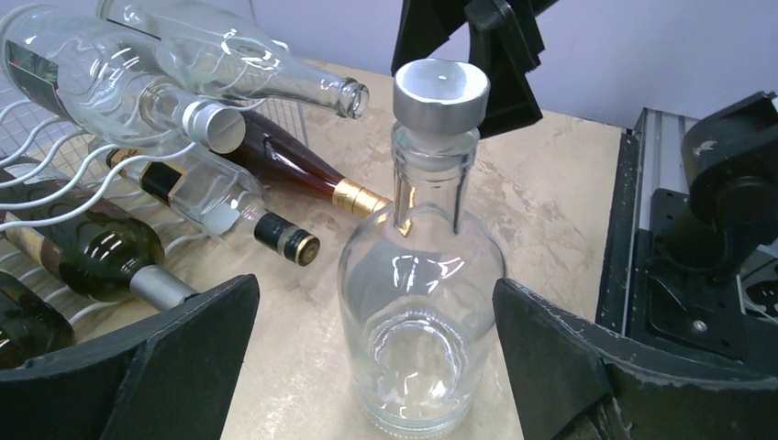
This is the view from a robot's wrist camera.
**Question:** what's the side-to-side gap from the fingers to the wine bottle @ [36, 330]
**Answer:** That's 23.5 cm to the left.

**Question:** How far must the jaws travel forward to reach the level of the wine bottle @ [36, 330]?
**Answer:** Approx. 4.1 cm.

